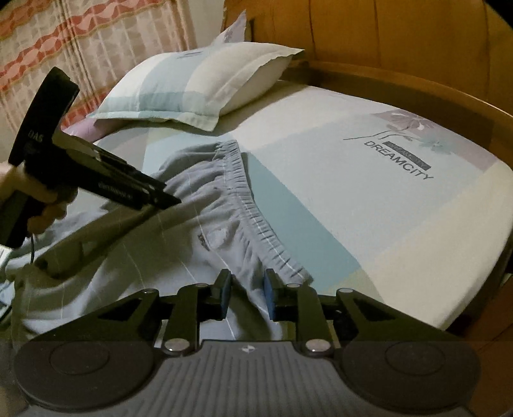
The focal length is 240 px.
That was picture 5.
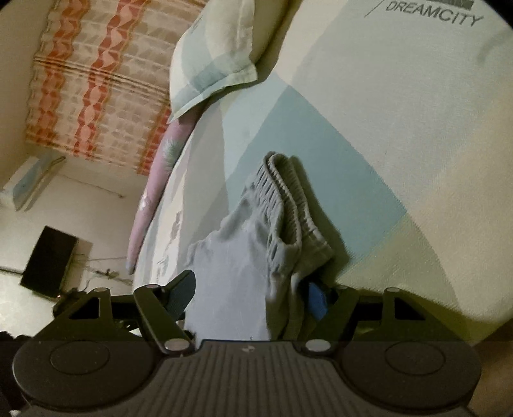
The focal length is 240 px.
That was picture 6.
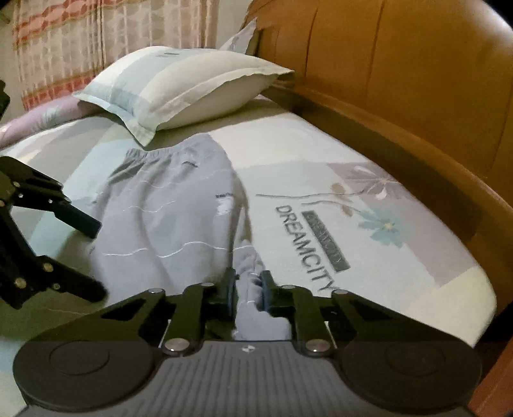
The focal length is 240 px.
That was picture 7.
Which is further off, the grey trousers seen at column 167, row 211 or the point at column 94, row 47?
the point at column 94, row 47
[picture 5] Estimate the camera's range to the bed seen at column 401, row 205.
18.5 cm
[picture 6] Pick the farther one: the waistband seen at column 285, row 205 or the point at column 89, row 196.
the point at column 89, row 196
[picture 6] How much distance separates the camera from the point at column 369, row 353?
4.7 cm
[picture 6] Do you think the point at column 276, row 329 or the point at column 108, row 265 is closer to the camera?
the point at column 276, row 329
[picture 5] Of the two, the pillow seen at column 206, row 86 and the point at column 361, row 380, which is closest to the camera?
the point at column 361, row 380
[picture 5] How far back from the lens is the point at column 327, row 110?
40.7 cm
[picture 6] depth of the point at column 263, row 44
37.3 cm
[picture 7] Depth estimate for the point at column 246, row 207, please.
24.7 cm
